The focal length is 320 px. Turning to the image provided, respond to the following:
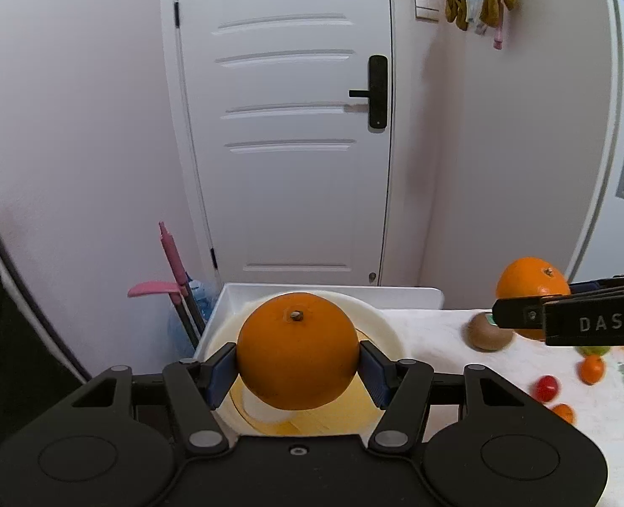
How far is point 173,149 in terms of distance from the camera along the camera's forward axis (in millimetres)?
1060

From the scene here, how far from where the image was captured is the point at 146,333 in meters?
0.898

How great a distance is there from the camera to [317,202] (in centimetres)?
121.5

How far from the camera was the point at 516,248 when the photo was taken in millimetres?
590

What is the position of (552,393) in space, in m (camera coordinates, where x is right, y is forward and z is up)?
(0.253, 0.230, -0.137)

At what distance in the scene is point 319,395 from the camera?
0.122 metres

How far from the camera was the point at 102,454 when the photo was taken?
0.043 metres

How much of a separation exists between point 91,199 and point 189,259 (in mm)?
638

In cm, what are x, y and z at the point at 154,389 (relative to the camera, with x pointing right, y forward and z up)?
(-5.0, 8.4, -4.2)

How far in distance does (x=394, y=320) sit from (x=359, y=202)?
89.6 centimetres

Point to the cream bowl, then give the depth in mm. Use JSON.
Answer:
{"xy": [383, 328], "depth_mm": 317}

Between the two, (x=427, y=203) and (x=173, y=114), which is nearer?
(x=173, y=114)

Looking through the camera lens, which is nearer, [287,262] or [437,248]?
[437,248]

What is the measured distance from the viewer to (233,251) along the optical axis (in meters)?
1.353

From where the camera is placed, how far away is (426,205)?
1.193 m

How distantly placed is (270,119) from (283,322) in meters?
1.063

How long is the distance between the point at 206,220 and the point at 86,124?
2.387ft

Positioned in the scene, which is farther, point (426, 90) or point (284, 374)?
point (426, 90)
